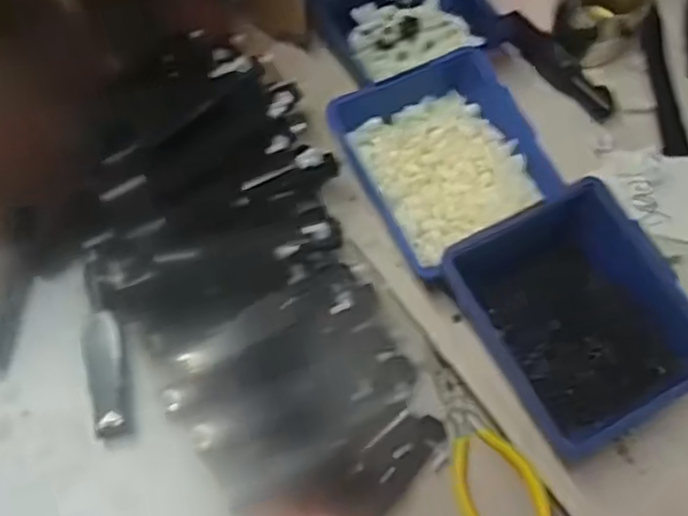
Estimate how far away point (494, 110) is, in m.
0.462
